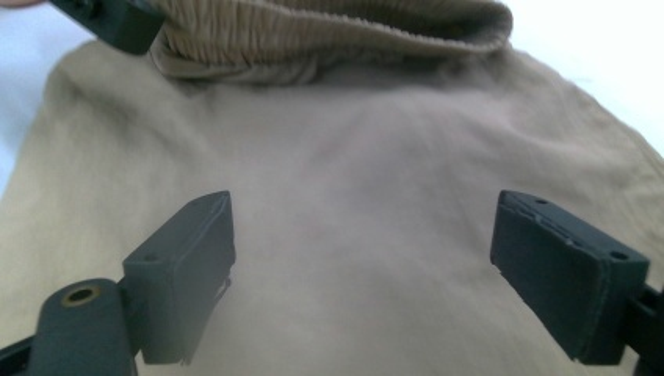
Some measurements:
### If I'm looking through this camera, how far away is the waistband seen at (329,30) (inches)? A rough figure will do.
The camera is 7 in from the waistband seen at (329,30).

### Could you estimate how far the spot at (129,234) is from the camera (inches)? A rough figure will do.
5 in from the camera.

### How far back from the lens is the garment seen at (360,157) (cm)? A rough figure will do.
Approximately 16 cm.

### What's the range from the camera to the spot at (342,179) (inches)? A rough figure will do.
Depth: 6 in.

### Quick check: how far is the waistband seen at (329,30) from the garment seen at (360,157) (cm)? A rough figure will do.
Somewhere around 7 cm.

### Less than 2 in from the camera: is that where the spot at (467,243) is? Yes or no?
No.

